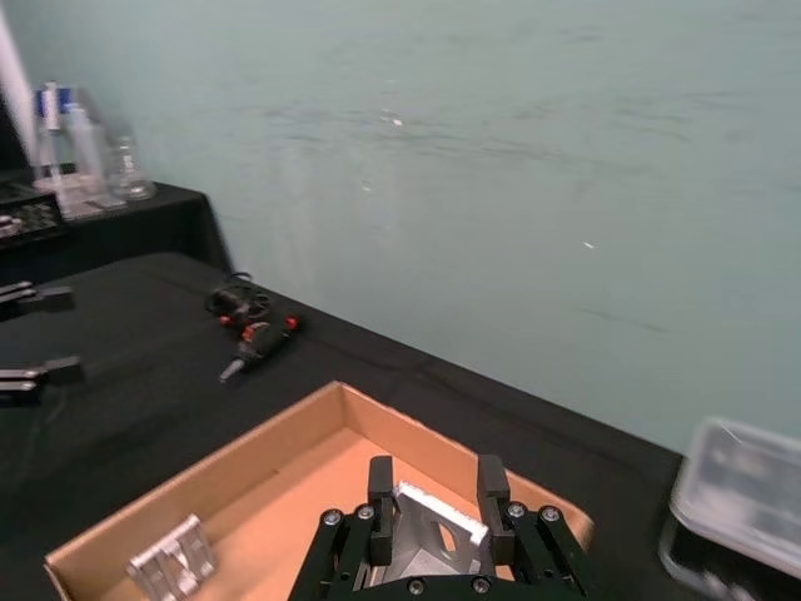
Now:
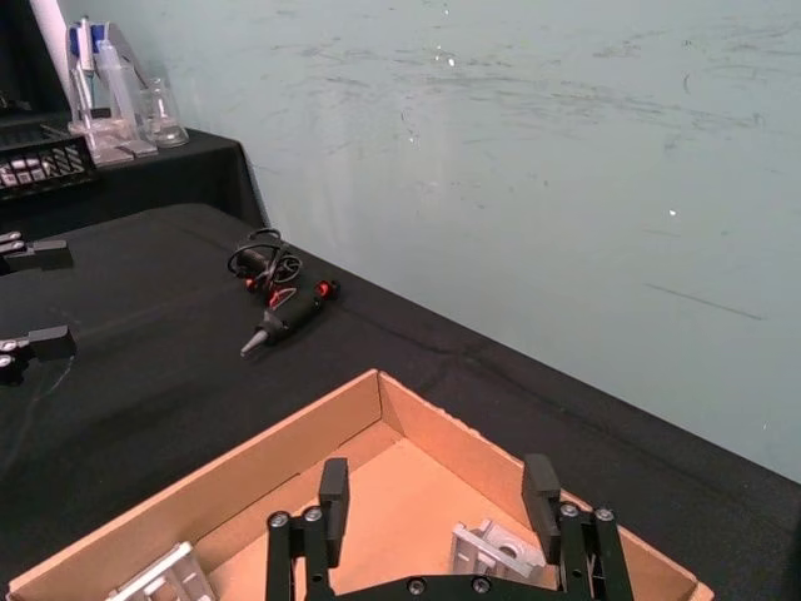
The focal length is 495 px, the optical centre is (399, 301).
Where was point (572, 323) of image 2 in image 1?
[516, 346]
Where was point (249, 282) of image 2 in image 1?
[225, 319]
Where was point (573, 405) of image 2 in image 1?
[504, 404]
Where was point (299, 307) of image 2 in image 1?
[271, 338]
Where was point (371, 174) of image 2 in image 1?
[330, 220]
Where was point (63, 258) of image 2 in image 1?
[64, 302]
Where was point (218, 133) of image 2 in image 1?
[183, 185]
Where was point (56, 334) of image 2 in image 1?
[70, 363]
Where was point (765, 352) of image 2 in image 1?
[673, 359]
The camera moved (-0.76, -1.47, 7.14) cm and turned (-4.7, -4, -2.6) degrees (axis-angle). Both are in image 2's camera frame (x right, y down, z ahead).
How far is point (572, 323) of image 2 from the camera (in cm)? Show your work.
Same point in image 1: (516, 346)
Lens distortion: small
Corrected for the turn = (516, 346) rotated by (4.7, 4, 2.6) degrees = (551, 312)
Shift in x = 551 - 572 = -21 px
Pixels from centre = 551 - 399 = 152 px
Depth = (focal length * move right - pixels from centre * move ahead) / shift = (495 * (-0.76) - 152 * 7.14) / (-21) = (-376.2 - 1085.28) / (-21) = -1461.48 / (-21) = 69.6 cm
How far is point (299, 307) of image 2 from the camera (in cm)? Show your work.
Same point in image 1: (271, 338)
Lens distortion: small
Corrected for the turn = (271, 338) rotated by (4.7, 4, 2.6) degrees = (307, 292)
Shift in y = 292 - 307 = -15 px
Pixels from centre = 292 - 301 = -9 px
Depth = (focal length * move down - pixels from centre * move ahead) / shift = (495 * (-1.47) - (-9) * 7.14) / (-15) = (-727.65 - (-64.26)) / (-15) = -663.39 / (-15) = 44.2 cm
